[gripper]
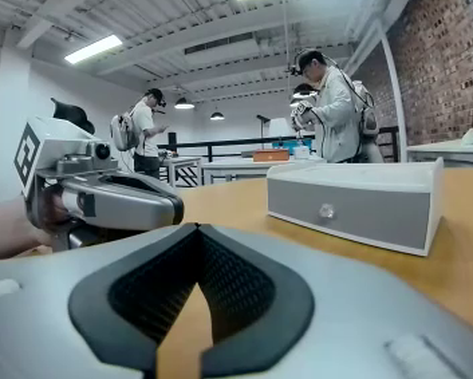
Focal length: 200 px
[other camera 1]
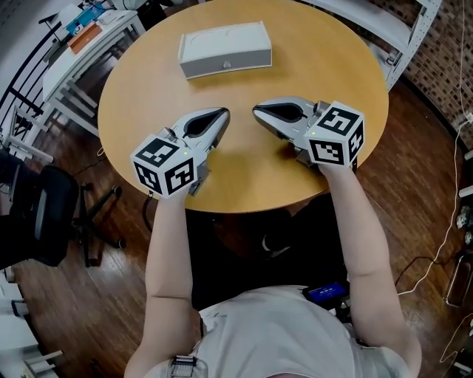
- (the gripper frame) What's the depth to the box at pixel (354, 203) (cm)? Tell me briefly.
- From the lens, the box at pixel (354, 203) is about 32.4 centimetres away.
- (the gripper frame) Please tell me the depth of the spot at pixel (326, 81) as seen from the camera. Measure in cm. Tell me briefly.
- The spot at pixel (326, 81) has a depth from the camera of 124.1 centimetres.
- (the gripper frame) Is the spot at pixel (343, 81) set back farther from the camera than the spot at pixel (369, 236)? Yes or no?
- yes
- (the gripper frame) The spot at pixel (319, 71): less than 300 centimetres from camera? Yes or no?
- yes
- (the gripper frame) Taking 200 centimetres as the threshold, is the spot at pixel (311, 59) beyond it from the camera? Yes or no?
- no
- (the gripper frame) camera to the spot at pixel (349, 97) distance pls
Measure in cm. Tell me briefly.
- The spot at pixel (349, 97) lies at roughly 113.9 centimetres from the camera.
